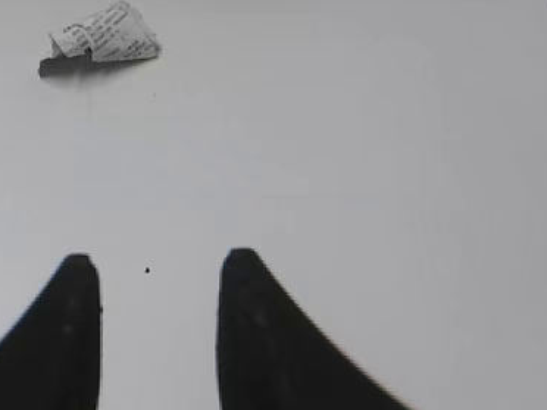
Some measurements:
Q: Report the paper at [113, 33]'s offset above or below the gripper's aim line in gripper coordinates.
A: Down: 3.8 centimeters
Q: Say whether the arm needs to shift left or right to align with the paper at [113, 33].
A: Left
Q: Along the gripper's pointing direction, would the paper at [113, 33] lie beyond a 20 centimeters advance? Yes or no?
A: Yes
